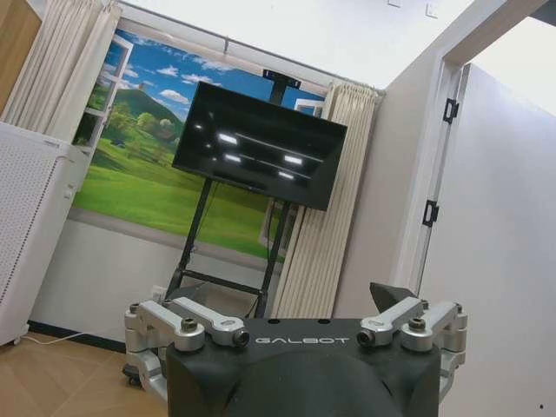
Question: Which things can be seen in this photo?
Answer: A television on a stand, a landscape mural, cream curtains, a white perforated unit, a door with black hinges, and a robot gripper.

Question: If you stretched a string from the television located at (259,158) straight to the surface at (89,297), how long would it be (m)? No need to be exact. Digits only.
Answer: 1.3

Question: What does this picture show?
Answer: It shows a tilted view of a room with a screen on a black stand in front of a landscape mural, with part of a robot gripper at the bottom.

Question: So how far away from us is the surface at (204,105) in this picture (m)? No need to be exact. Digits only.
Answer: 2.0

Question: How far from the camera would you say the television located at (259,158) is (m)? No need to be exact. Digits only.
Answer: 2.0

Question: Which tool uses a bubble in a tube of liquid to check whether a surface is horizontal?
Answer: A spirit level does this.

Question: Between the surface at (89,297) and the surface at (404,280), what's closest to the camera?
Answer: surface at (404,280)

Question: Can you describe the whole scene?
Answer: The camera looks across an indoor room at a switched-off television on a black stand, with a wall picture of green hills and blue sky behind it. Cream curtains hang on both sides of the picture, a white perforated unit stands at the left, and a pale door with black hinges is at the right. A dark gripper with silver linkages fills the bottom of the view.

